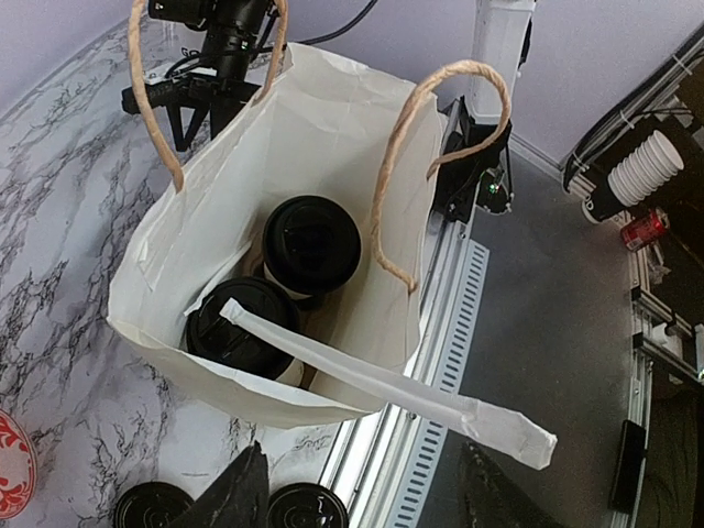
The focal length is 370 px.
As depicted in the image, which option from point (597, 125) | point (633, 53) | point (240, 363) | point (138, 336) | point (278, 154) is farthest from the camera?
point (597, 125)

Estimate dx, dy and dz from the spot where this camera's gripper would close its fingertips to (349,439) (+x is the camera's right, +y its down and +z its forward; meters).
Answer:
(-0.012, 0.130, 0.286)

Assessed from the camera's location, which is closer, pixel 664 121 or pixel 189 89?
pixel 189 89

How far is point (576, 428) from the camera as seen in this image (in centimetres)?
46.8

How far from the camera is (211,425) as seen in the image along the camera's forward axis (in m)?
0.344

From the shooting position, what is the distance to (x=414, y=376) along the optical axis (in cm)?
43.2

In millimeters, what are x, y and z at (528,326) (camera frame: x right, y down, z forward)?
(255, 82, 516)

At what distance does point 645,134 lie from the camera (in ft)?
1.800

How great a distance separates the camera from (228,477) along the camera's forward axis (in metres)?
0.074

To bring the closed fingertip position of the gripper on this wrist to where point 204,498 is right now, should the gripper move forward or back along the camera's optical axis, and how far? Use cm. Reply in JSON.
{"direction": "back", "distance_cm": 2.8}

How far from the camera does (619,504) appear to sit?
1.389 ft

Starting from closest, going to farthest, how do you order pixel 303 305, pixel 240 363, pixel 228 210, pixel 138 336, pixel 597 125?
pixel 138 336
pixel 240 363
pixel 228 210
pixel 303 305
pixel 597 125

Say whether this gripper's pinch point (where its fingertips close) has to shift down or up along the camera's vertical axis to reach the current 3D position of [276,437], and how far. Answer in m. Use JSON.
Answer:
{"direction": "down", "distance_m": 0.121}

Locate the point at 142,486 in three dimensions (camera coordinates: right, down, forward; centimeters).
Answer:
(-20.3, 20.1, 26.7)

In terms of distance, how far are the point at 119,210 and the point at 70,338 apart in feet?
0.565

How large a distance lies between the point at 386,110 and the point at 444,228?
30.9 centimetres

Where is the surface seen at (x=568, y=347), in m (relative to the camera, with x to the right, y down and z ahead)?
(0.335, 0.121, 0.523)

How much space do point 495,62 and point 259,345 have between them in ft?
1.268

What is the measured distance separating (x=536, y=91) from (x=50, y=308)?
858mm

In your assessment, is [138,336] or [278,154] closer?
[138,336]

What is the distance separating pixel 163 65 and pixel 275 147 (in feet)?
1.434

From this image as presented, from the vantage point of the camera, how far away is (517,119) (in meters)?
0.678

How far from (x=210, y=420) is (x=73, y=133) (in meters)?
0.469

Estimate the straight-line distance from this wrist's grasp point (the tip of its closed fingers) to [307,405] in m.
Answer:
0.054

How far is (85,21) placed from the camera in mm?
475

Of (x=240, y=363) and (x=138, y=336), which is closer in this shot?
(x=138, y=336)

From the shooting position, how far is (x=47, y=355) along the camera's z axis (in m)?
0.310
